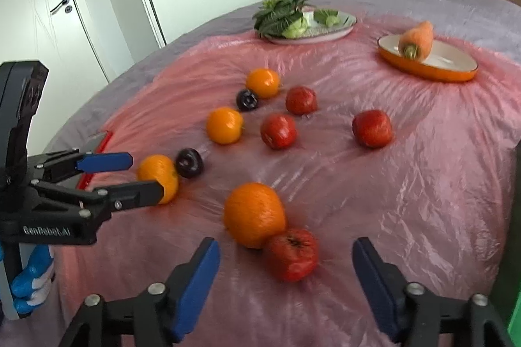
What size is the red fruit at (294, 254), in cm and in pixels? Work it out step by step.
Real size ≈ 3.1 cm
Opposite edges: (268, 267), (317, 243)
Apparent size = √((317 − 268)² + (267 − 243)²) = 55 px
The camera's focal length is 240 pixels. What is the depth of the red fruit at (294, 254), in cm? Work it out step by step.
Depth = focal length × real size ÷ apparent size = 240 × 3.1 ÷ 55 = 13.5 cm
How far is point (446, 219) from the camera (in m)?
0.13
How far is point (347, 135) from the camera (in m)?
0.20
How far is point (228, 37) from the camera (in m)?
0.39
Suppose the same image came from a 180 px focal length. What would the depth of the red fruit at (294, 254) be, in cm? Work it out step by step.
Depth = focal length × real size ÷ apparent size = 180 × 3.1 ÷ 55 = 10.1 cm
